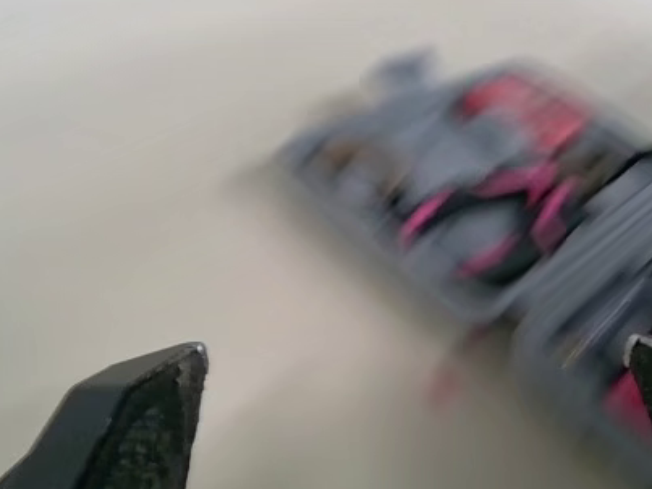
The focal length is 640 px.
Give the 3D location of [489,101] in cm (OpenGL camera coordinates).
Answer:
(8.5, 7.3, -33.1)

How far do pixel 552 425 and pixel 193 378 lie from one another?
144 mm

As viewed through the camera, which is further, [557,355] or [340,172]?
[340,172]

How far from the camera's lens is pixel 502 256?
9.43 inches

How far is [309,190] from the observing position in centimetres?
25.7

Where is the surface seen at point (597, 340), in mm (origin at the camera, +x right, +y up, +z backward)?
(97, -34, -219)

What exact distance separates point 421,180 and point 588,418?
0.376ft

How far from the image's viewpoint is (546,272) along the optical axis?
9.15 inches

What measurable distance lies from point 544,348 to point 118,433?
0.550 ft

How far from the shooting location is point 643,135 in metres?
0.36

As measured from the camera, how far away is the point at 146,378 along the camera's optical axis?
79 millimetres

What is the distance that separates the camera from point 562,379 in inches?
7.85

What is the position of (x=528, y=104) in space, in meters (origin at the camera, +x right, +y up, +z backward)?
(0.106, 0.072, -0.333)

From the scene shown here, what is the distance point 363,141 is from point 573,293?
4.17 inches

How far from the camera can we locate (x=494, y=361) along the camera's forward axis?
8.38 inches

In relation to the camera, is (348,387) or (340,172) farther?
(340,172)

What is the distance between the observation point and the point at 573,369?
0.659 ft

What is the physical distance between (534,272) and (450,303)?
3.5 centimetres

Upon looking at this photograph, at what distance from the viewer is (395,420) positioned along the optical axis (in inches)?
7.46

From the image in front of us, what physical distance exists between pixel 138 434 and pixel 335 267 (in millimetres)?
160

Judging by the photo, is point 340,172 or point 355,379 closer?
point 355,379
